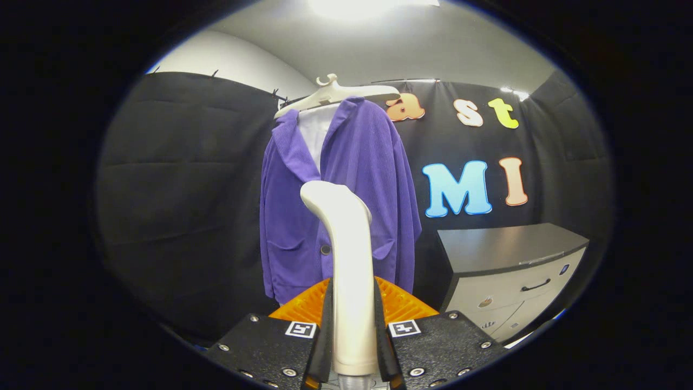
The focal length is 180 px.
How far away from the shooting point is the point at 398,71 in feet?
6.820

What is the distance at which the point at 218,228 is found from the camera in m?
0.698

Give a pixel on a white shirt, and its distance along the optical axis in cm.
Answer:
[313, 132], 39.6 cm

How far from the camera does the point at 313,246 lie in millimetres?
358

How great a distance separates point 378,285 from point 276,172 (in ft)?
1.239

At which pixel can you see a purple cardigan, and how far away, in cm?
[352, 179], 33.0 cm

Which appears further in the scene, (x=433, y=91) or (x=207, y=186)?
(x=433, y=91)

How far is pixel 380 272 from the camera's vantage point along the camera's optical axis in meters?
0.317

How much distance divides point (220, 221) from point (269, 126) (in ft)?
2.697

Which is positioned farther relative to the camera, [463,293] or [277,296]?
[277,296]

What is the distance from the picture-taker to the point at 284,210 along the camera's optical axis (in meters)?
0.392

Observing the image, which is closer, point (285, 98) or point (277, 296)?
point (277, 296)

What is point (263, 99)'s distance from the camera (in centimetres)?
100.4

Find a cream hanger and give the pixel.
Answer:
(335, 95)

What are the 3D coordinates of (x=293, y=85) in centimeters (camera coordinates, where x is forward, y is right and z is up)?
(190.7, -83.2, 189.5)

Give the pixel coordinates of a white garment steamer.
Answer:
(346,260)

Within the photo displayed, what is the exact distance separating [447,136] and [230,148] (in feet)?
3.896

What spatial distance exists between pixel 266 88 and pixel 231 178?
4.961 feet

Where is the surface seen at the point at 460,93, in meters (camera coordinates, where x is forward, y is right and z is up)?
(0.744, 0.676, 0.771)

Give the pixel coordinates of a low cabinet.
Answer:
[509, 271]

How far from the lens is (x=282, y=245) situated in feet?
1.251

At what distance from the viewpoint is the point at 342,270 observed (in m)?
0.115
